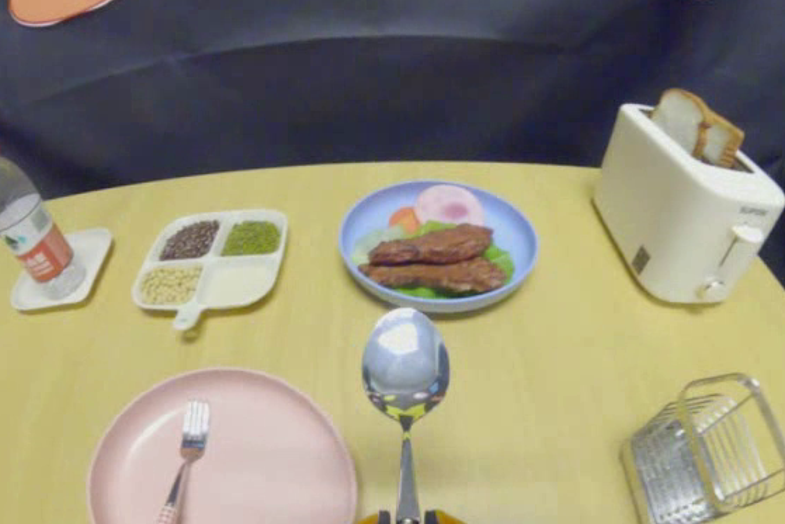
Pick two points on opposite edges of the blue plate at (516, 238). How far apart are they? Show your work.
True size ≈ 20.9 cm
Edges: (340, 246), (537, 246)
Apparent size = 537 − 340 = 197 px
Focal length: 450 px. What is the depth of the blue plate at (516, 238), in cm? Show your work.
Depth = focal length × true size / apparent size = 450 × 20.9 / 197 = 47.7 cm
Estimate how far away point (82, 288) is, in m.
0.42
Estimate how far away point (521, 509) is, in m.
0.30
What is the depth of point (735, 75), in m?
0.56
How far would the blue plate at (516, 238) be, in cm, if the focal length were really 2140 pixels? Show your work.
Depth = focal length × true size / apparent size = 2140 × 20.9 / 197 = 227.0 cm
